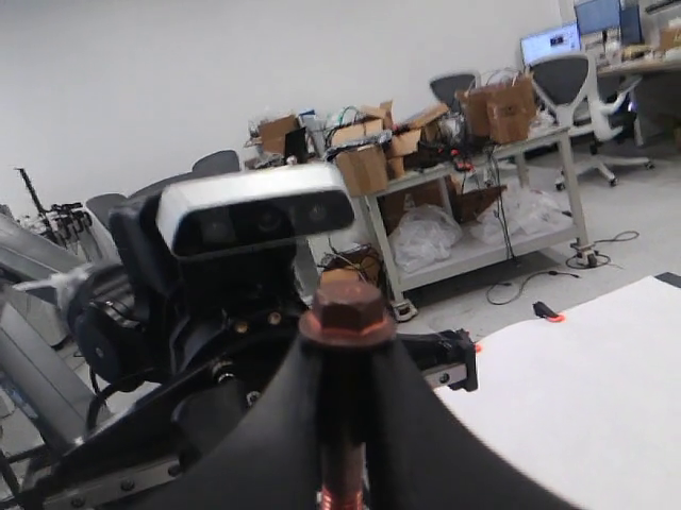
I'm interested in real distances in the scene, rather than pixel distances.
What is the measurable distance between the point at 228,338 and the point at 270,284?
0.094 feet

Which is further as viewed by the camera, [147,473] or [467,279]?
[467,279]

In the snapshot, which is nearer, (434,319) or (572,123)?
(434,319)

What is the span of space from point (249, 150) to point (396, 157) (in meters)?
1.631

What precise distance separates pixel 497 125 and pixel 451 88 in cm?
154.7

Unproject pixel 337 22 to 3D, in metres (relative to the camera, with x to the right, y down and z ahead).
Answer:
(-0.052, -1.486, 3.715)

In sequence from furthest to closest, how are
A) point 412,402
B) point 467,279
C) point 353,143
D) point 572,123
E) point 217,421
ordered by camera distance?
point 572,123 > point 467,279 > point 353,143 > point 217,421 > point 412,402

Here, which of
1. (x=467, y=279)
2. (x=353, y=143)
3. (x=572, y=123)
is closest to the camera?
(x=353, y=143)

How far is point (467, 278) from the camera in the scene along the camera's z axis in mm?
2715

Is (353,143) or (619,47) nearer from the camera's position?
(353,143)

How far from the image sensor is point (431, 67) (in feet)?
12.772

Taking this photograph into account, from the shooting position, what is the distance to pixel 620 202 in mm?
3105

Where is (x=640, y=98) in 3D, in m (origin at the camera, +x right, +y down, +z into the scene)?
(2.044, -0.928, 3.643)

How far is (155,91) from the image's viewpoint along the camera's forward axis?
3.564 m

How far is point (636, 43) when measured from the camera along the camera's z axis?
3768 mm

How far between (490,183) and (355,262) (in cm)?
101.0

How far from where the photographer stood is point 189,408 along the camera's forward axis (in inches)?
6.50

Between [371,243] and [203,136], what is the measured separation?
1.655m

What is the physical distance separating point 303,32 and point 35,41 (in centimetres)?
174.5

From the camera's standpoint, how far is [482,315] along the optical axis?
2.312m

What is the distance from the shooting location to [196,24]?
354.5 centimetres

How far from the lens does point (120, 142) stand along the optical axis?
3.600 meters

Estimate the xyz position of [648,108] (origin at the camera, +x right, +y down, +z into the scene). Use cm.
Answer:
(211.4, -85.9, 366.2)
